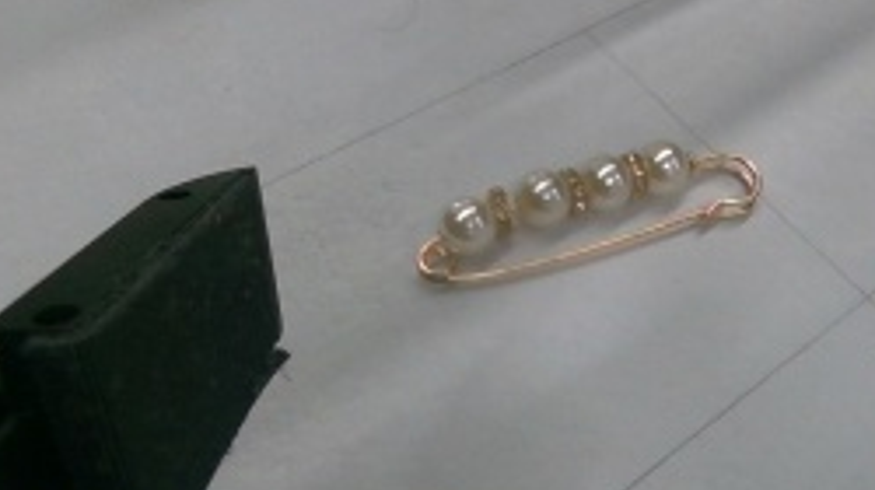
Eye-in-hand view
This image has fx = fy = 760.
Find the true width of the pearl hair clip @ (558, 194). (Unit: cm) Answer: 1.8
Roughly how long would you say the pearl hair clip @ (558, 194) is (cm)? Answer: 7.8
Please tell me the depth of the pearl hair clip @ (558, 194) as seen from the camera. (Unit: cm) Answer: 15.3
